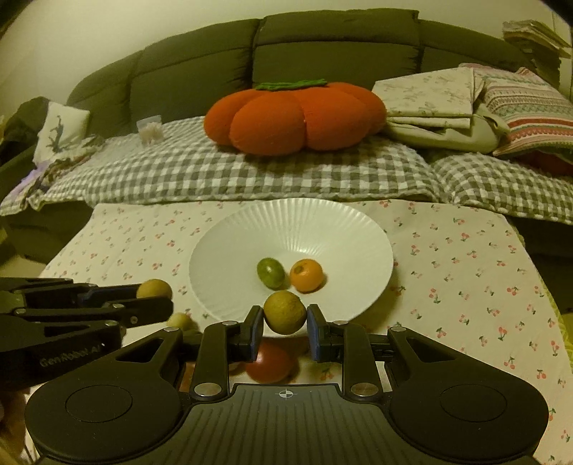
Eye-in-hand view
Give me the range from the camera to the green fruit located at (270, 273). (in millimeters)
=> 269 millimeters.
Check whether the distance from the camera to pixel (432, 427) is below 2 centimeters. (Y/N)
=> N.
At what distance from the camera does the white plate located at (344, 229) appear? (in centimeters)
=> 31.1 centimeters.
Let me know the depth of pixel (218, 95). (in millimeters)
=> 828 millimeters.
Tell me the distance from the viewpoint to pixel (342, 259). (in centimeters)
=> 28.9 centimeters.
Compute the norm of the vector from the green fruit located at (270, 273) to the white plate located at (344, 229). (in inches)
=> 4.1 inches.
